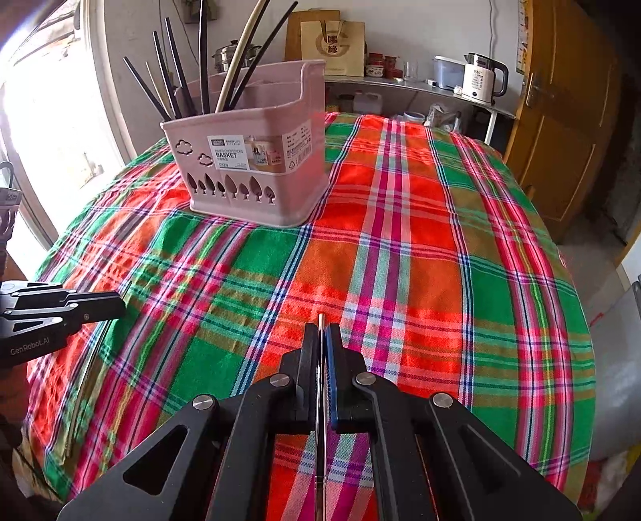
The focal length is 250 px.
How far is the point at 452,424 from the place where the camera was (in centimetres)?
5.2

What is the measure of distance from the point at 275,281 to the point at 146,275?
13.0 centimetres

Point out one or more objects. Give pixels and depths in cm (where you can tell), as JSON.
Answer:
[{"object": "pink chopstick basket", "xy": [257, 168], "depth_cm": 18.5}, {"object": "wooden door", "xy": [561, 112]}, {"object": "plaid cloth", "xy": [401, 261], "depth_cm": 18.6}, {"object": "paper gift bag", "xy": [335, 42]}, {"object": "bright plaid tablecloth", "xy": [421, 257], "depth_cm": 18.8}, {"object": "steel shelf", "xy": [405, 84], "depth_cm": 83.2}]

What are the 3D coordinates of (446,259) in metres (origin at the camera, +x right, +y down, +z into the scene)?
(0.105, -0.008, 0.184)

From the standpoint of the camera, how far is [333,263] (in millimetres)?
190

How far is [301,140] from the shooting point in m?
0.177

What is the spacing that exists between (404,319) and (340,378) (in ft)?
0.303

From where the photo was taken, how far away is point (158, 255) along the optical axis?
0.207m

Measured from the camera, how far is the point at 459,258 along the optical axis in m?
0.184

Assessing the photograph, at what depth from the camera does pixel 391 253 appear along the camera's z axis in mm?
192

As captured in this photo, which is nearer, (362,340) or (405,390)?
(405,390)

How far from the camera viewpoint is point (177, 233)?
225mm

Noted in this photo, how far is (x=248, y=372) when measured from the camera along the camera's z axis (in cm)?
13.9

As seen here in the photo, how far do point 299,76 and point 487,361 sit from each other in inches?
11.32

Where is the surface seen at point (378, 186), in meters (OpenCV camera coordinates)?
(0.067, -0.091, 0.257)

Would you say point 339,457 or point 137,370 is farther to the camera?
point 137,370

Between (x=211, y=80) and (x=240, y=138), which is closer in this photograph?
(x=240, y=138)

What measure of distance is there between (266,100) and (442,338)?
23.4cm
